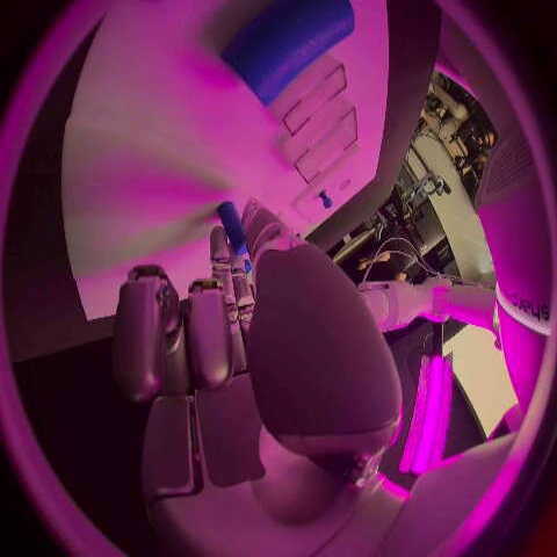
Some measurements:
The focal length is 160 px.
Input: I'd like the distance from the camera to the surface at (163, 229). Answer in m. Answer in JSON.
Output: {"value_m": 0.111}
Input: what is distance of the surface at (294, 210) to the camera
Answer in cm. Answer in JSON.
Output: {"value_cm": 22.0}
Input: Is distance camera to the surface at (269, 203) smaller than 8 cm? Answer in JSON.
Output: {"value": false}
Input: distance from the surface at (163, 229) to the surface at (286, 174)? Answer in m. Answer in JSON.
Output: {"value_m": 0.127}
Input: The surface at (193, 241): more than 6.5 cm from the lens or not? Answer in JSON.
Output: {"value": true}
